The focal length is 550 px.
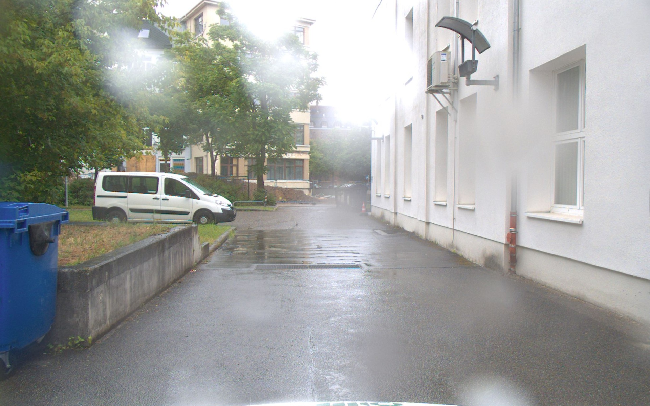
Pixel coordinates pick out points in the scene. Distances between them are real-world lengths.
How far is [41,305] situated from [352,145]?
74.1m

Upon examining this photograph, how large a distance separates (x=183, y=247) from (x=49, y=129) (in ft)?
10.0

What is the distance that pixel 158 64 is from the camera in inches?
373

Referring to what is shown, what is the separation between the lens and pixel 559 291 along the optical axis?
26.4ft

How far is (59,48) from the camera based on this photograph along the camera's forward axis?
769 centimetres

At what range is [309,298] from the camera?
758 centimetres

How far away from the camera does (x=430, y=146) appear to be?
589 inches

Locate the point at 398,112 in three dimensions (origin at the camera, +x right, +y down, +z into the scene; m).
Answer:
(2.41, -2.94, 19.36)

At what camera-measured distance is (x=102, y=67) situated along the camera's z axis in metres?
10.5

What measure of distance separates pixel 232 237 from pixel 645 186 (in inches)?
484

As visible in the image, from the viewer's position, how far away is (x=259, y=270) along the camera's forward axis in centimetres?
1018

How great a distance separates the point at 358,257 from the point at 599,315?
6181 mm

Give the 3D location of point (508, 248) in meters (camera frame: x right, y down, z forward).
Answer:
(3.18, 0.84, 9.74)

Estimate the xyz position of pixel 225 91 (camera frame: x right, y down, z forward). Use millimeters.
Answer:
(-7519, -7401, 39138)

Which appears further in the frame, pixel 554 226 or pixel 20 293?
pixel 554 226

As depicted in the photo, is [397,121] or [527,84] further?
[397,121]

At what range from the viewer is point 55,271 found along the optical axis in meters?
4.87

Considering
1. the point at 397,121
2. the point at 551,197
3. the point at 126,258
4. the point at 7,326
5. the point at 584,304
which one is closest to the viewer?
the point at 7,326

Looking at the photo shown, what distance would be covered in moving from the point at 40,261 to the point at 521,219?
7.43 meters

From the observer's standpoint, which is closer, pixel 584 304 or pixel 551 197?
pixel 584 304

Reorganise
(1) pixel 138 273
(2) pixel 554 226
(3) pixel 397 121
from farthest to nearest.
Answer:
(3) pixel 397 121 → (2) pixel 554 226 → (1) pixel 138 273

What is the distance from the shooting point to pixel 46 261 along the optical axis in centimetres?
453

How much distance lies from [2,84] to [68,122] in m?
1.15
